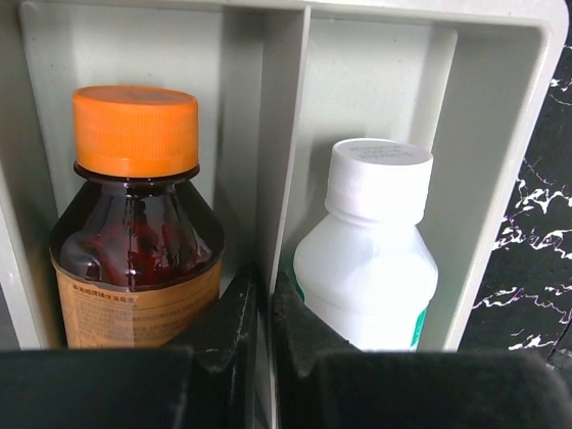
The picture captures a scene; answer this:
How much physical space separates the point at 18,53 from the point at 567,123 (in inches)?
8.20

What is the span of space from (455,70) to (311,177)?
0.058 metres

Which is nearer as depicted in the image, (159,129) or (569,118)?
(159,129)

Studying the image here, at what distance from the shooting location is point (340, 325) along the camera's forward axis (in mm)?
118

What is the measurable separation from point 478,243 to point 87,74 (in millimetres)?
126

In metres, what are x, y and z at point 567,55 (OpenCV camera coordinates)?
(0.113, -0.064, 0.165)

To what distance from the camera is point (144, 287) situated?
0.301ft

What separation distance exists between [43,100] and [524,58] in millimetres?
129

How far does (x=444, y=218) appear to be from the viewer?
0.469ft

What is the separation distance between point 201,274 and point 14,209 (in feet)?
0.153

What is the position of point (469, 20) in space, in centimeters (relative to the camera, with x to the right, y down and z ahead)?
(4.3, -4.5, 9.6)

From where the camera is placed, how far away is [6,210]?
89 mm

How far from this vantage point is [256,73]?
120 millimetres

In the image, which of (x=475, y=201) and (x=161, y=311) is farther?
(x=475, y=201)

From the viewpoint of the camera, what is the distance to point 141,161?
3.40 inches

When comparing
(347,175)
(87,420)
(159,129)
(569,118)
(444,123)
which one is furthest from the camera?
(569,118)

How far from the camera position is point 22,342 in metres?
0.106

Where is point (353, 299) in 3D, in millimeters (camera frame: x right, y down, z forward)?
(19, 24, 113)

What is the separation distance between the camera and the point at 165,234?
0.094 metres

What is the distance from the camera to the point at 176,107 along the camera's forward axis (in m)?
0.087

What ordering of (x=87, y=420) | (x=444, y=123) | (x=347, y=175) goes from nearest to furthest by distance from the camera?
(x=87, y=420) < (x=347, y=175) < (x=444, y=123)

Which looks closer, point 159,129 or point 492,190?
point 159,129

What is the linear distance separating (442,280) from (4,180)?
0.450 feet
